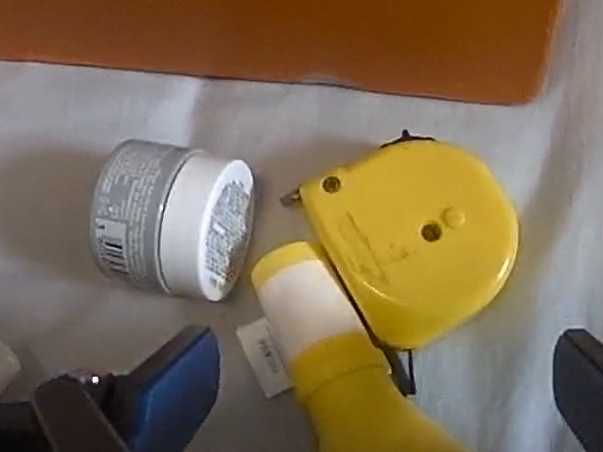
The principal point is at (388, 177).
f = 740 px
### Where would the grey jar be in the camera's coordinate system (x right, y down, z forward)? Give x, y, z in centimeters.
(-5.3, 1.1, 17.4)

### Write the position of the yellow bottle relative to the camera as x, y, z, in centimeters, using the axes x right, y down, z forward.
(-0.2, 6.2, 15.7)

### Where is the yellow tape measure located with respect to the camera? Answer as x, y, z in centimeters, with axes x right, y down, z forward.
(0.5, 1.8, 18.5)

